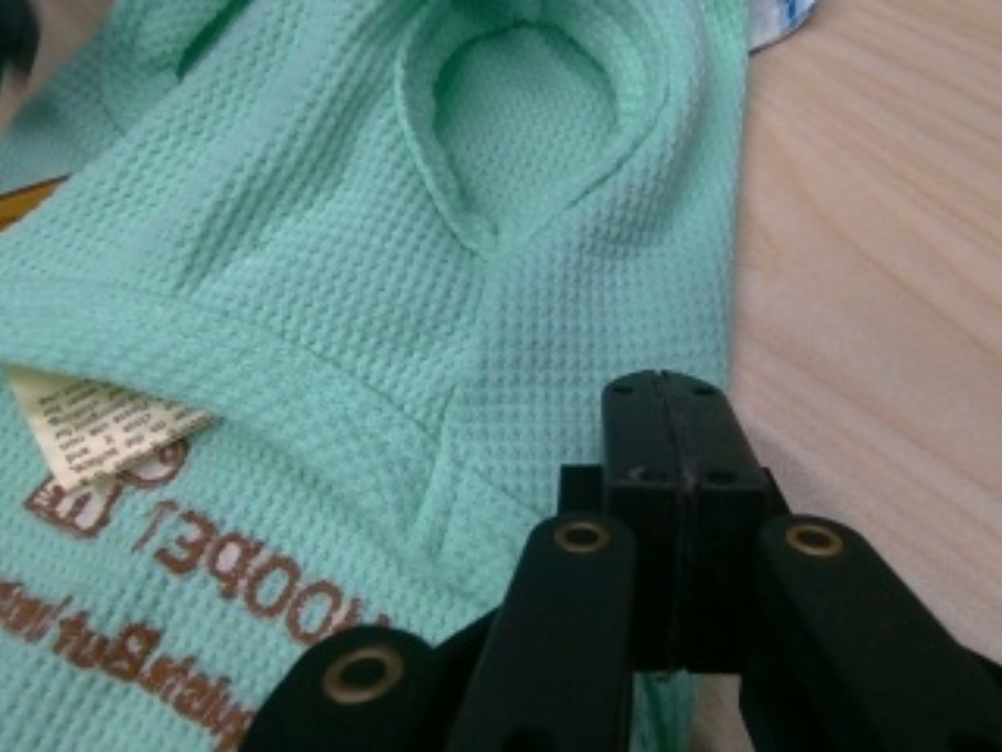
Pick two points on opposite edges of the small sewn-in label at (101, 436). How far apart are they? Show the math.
Actual size ≈ 1.7 cm
Edge pixels: (93, 482), (110, 386)
Size in the image = √((110 - 93)² + (482 - 386)²) = 97 px
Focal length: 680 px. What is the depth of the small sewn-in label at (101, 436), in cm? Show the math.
Distance = focal length · actual size / size in the image = 680 · 1.7 / 97 = 11.9 cm
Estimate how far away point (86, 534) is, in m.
0.114
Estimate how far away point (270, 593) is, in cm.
10.9
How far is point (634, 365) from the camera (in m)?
0.105
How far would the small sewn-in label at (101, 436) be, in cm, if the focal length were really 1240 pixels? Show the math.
Distance = focal length · actual size / size in the image = 1240 · 1.7 / 97 = 21.7 cm
